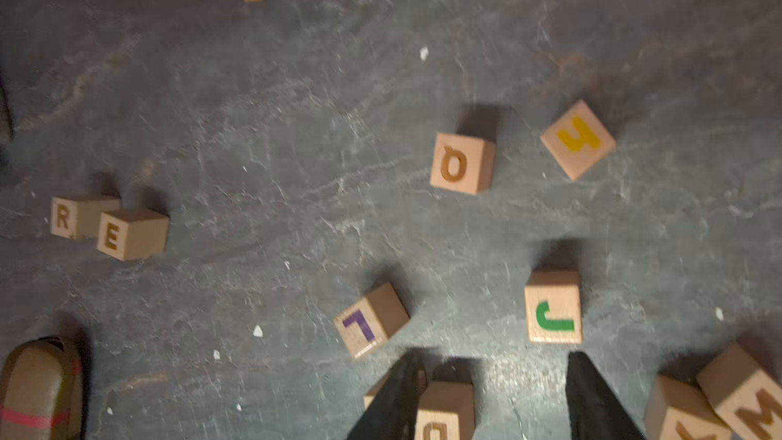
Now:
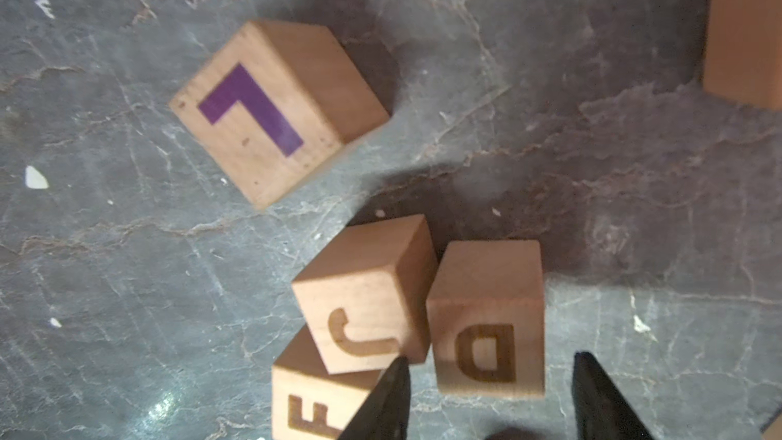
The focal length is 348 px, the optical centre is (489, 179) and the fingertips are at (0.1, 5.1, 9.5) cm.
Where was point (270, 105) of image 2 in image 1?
[366, 323]
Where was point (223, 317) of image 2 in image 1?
[320, 413]
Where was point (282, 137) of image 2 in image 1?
[368, 335]
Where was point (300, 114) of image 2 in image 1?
[375, 327]
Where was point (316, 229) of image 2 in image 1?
[372, 368]
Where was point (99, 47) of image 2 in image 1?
[302, 280]
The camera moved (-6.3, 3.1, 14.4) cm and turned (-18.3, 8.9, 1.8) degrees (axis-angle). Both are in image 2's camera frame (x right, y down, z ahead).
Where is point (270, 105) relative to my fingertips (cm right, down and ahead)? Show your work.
Match in image 1: (366, 323)
Lens distortion: small, but non-square pixels can throw off triangulation
Depth by eye: about 7.5 cm
Right of the camera = (x - centre x) * depth / focal length = (270 - 489) * 7.5 / 348 = -4.7 cm
Down from the camera = (y - centre y) * depth / focal length = (105 - 179) * 7.5 / 348 = -1.6 cm
From the fingertips = (right, down, depth) - fingertips = (-4.7, -1.6, 7.5) - (0.1, 5.1, 9.5) = (-4.8, -6.7, -2.0) cm
Between the fingers? no
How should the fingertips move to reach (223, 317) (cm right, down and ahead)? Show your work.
Match in image 1: (320, 413)
Lens distortion: small, but non-square pixels can throw off triangulation
Depth by eye: about 13.6 cm
Right of the camera: about -10.4 cm
Down from the camera: about 5.0 cm
From the fingertips = (right, down, depth) - fingertips = (-10.4, 5.0, 13.6) - (0.1, 5.1, 9.5) = (-10.5, -0.1, 4.1) cm
Between the fingers? no
